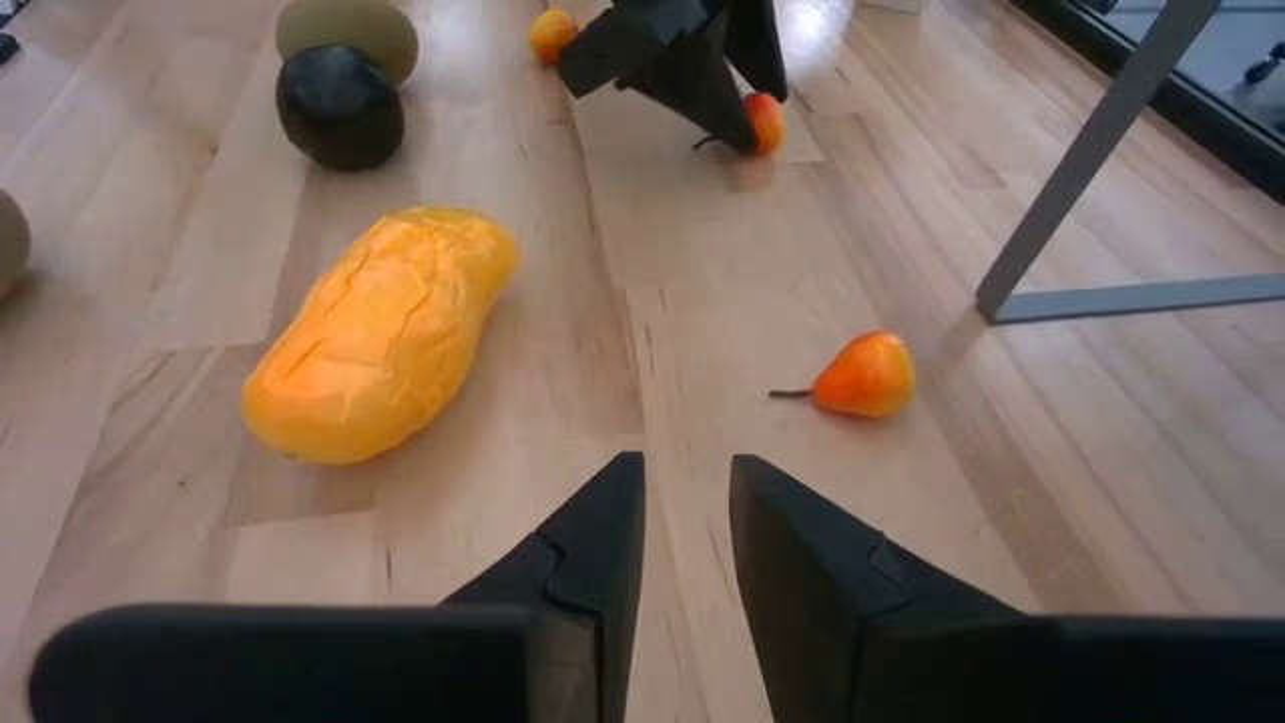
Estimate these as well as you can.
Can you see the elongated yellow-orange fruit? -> Yes
